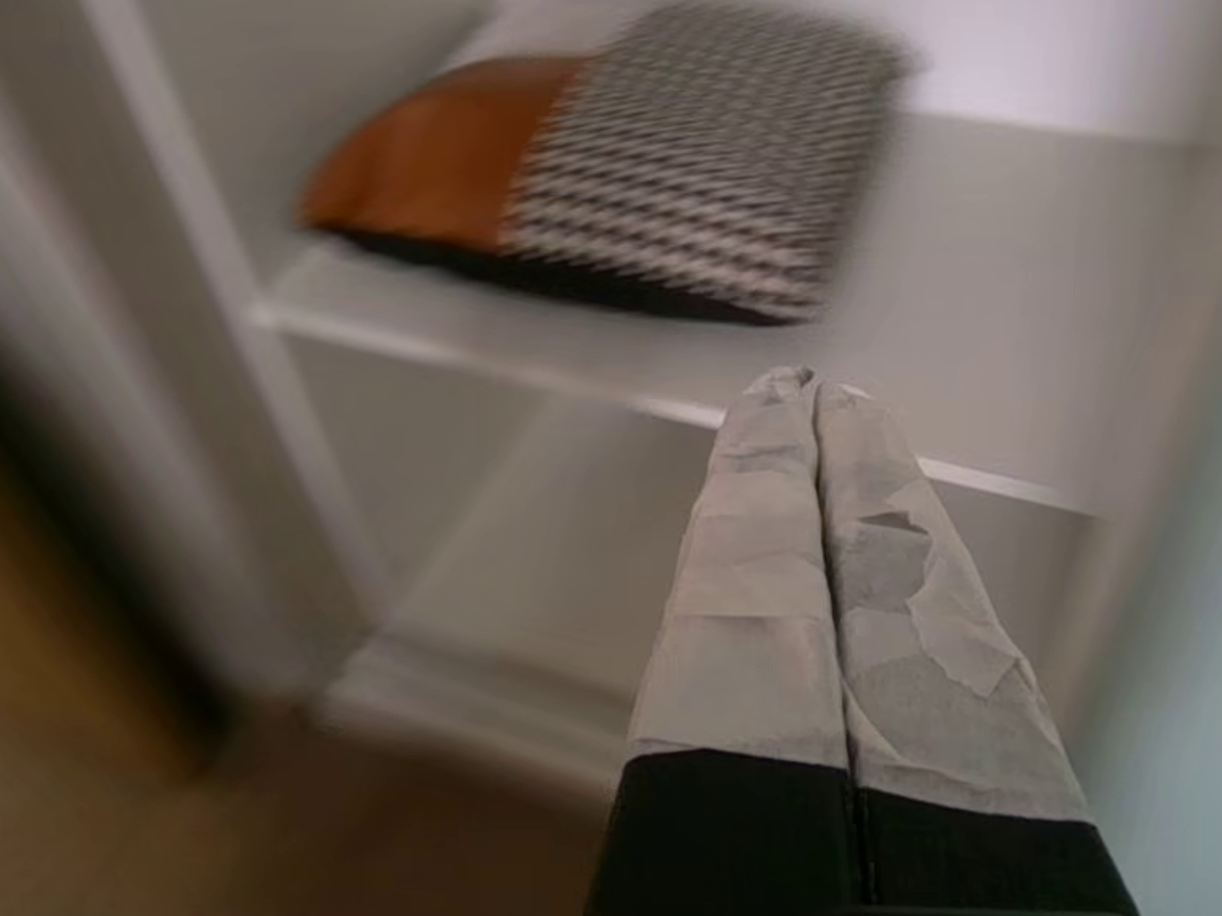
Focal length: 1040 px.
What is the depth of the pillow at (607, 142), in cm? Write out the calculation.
Physical size ≈ 36.7 cm
Edge pixels: (393, 105), (861, 186)
Size in pixels = √((861 − 393)² + (186 − 105)²) = 475 px
Distance from the camera = focal length × physical size ÷ size in pixels = 1040 × 36.7 ÷ 475 = 80.4 cm
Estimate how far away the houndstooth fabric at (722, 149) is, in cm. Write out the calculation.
Physical size ≈ 23.9 cm
Edge pixels: (560, 109), (860, 184)
Size in pixels = √((860 − 560)² + (184 − 109)²) = 309 px
Distance from the camera = focal length × physical size ÷ size in pixels = 1040 × 23.9 ÷ 309 = 80.4 cm
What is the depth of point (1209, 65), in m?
0.837
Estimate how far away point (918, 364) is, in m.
0.738
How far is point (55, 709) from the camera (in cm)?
111.4
